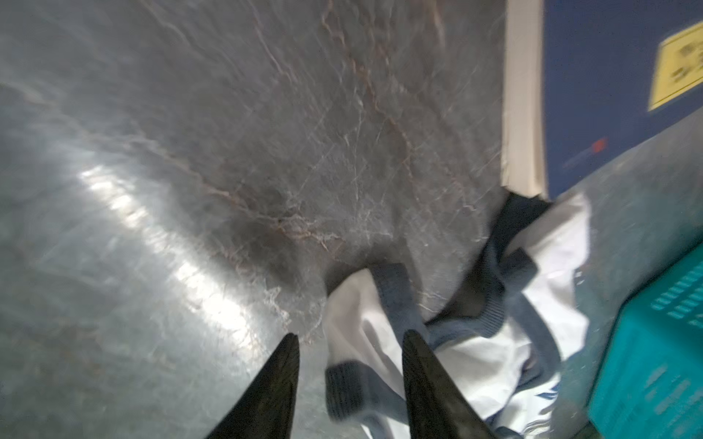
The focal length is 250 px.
How much should the end effector move right or left, up or down, and forward or back to get to the blue book @ [607, 75]?
=> right 110 millimetres / up 90 millimetres / forward 56 millimetres
